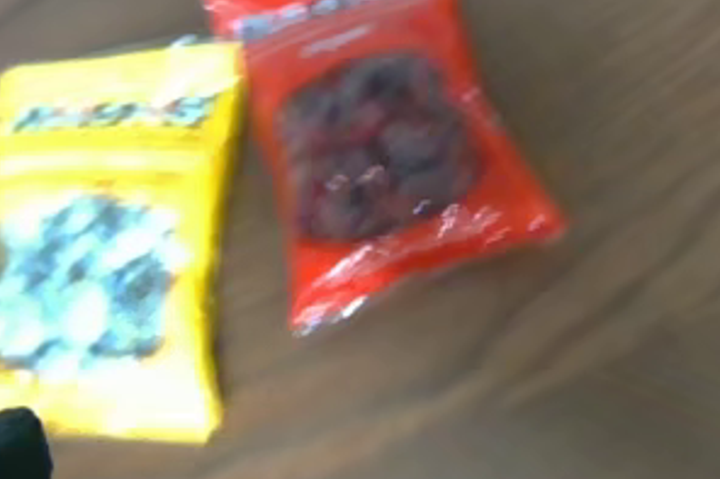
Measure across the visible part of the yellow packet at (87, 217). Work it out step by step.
Real span ≈ 16.3 cm
Edge pixels: (72, 433), (98, 60)
Span in the image = √((98 − 72)² + (433 − 60)²) = 374 px
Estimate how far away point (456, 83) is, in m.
0.34
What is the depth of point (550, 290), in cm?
32.4
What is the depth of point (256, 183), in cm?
35.1
